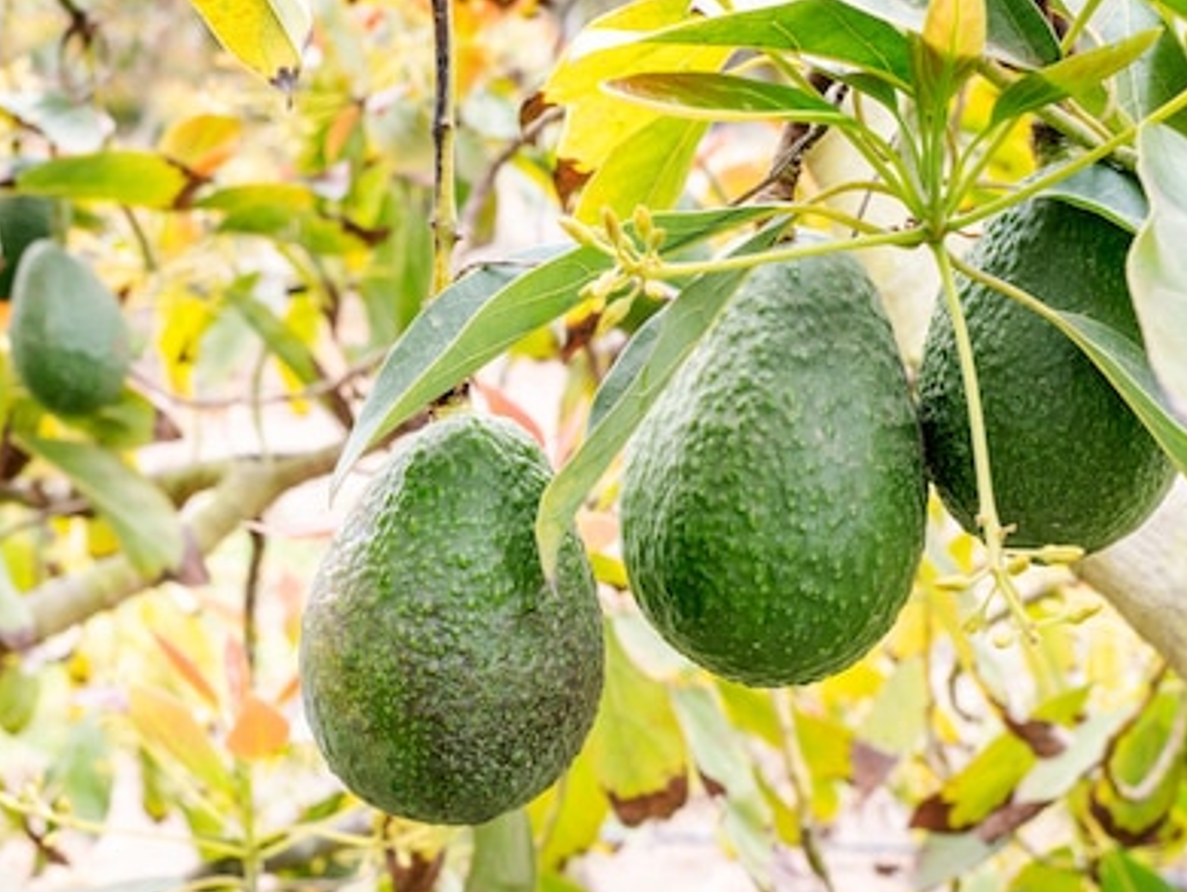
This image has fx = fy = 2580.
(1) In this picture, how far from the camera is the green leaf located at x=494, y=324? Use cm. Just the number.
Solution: 60.6
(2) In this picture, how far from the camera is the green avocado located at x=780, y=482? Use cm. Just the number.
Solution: 63.0
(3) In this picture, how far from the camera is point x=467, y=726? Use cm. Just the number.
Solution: 65.0
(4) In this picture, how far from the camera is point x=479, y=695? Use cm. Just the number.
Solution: 65.0
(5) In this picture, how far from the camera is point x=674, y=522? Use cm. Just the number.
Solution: 64.2
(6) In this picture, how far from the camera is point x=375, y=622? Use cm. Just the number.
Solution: 65.8
